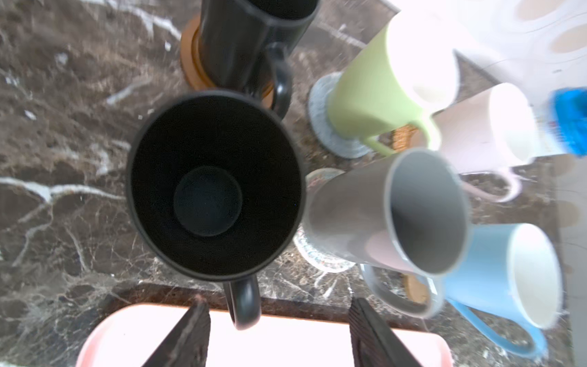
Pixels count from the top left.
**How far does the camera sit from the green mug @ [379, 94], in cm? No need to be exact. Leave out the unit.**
20

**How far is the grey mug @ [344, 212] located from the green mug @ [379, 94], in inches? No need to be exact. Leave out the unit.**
4

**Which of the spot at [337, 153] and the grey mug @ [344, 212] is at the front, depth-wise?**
grey mug @ [344, 212]

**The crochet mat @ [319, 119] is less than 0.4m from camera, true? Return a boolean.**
true

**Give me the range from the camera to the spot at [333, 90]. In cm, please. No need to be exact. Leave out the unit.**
27

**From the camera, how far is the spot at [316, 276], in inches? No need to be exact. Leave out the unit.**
10

